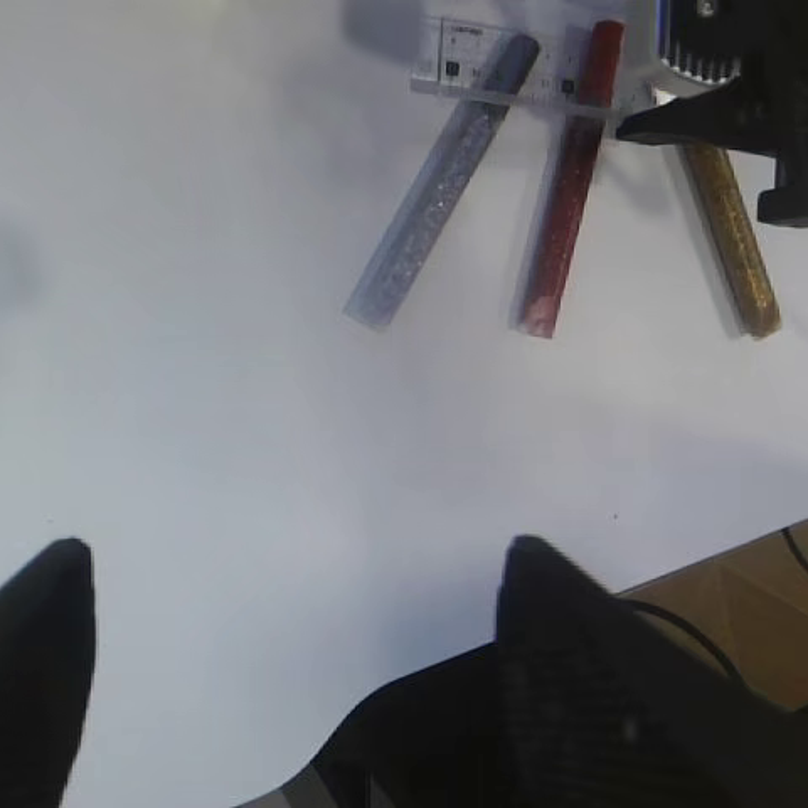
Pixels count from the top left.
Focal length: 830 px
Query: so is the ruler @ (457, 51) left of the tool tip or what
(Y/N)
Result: N.
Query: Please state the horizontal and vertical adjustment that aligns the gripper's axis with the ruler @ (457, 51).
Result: Right 6.6 centimeters, up 7.4 centimeters.
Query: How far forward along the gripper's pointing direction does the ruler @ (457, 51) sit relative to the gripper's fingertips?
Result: 25.8 centimeters.
